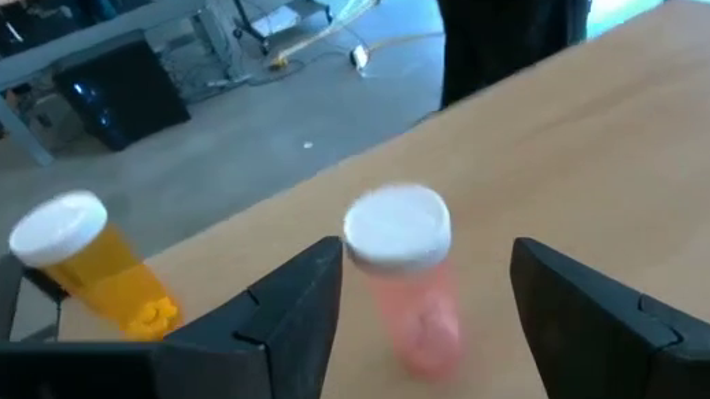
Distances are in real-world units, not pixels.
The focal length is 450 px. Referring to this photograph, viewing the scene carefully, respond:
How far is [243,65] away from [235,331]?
2.96 metres

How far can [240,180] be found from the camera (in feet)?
6.56

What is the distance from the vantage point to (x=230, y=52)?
9.283 feet

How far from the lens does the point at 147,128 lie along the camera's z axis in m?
2.54

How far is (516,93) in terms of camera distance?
9.94 inches

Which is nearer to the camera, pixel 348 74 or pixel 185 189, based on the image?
pixel 185 189

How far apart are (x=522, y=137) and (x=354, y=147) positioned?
1.70 metres

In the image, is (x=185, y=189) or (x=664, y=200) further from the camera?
(x=185, y=189)

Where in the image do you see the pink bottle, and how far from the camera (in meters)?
[409,280], 0.113 meters

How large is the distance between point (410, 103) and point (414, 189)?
1974mm

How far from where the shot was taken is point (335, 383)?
154 millimetres

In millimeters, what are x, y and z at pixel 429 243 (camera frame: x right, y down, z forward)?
(18, 11, 108)

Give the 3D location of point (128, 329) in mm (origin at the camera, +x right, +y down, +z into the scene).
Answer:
(-91, 52, 186)

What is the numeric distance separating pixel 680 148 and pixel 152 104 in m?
2.62

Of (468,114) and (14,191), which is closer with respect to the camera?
(468,114)

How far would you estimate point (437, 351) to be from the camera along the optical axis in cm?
14.4

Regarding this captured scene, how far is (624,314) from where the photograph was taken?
65 millimetres

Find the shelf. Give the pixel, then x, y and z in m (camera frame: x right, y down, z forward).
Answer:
[657,115], at (0.150, -0.041, 0.208)

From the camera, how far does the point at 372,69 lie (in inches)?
94.14
